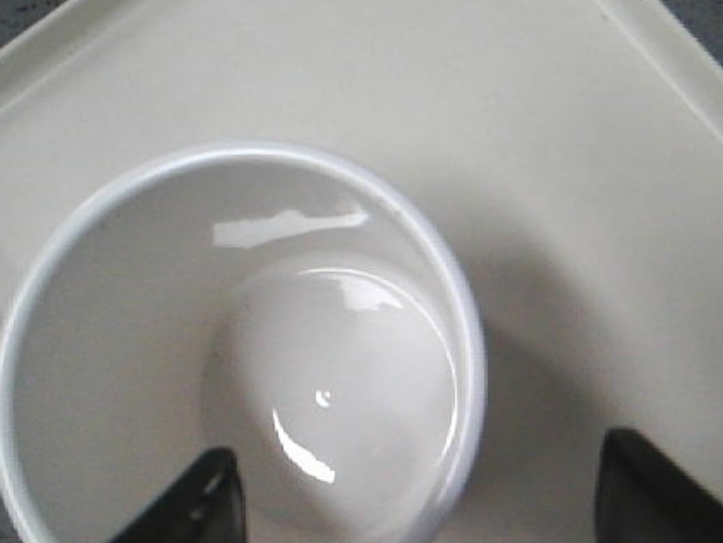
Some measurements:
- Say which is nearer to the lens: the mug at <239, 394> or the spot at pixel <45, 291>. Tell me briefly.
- The spot at pixel <45, 291> is closer.
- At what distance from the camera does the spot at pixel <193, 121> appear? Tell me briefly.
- About 27.1 cm.
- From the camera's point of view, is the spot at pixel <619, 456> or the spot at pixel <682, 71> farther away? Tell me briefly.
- The spot at pixel <682, 71>, I'd say.
